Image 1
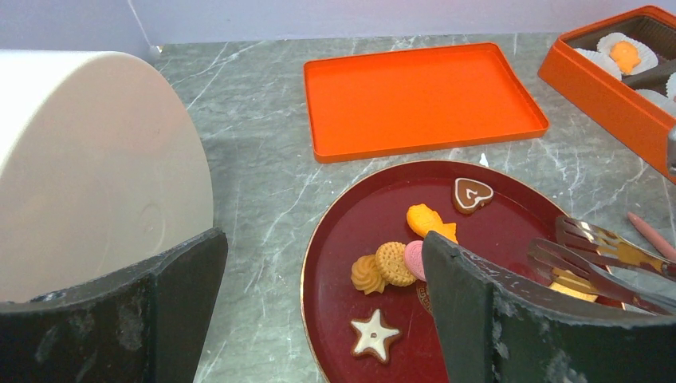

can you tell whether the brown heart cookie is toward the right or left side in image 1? Right.
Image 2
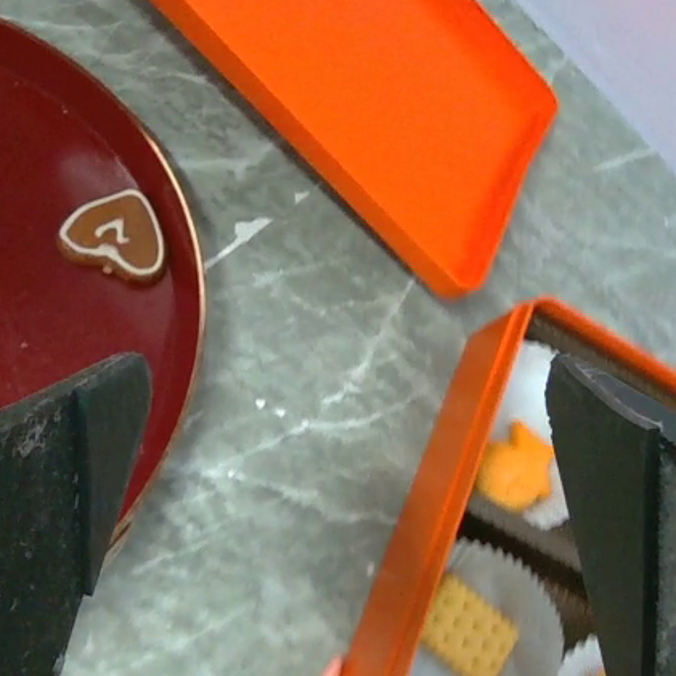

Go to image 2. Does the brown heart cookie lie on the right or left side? Left.
